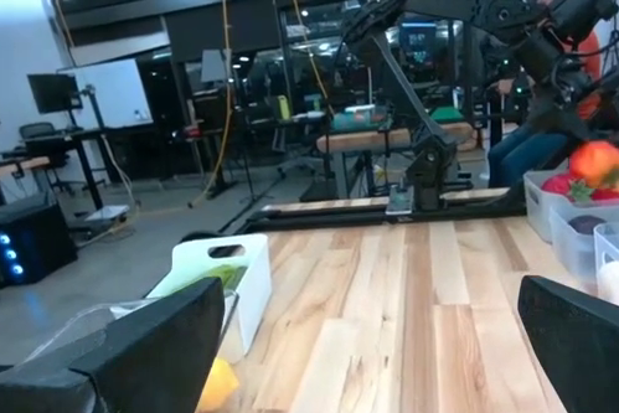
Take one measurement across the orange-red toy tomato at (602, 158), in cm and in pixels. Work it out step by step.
Actual span ≈ 6.9 cm
Endpoints: (585, 182), (613, 145)
Span in pixels = √((613 − 585)² + (182 − 145)²) = 46 px
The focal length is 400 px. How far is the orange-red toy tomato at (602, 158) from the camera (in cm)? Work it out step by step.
Depth = focal length × actual span / span in pixels = 400 × 6.9 / 46 = 60.0 cm
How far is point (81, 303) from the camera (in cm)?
263.7
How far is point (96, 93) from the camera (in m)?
3.988
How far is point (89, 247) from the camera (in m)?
3.735
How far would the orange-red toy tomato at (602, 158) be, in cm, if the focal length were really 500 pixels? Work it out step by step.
Depth = focal length × actual span / span in pixels = 500 × 6.9 / 46 = 75.0 cm
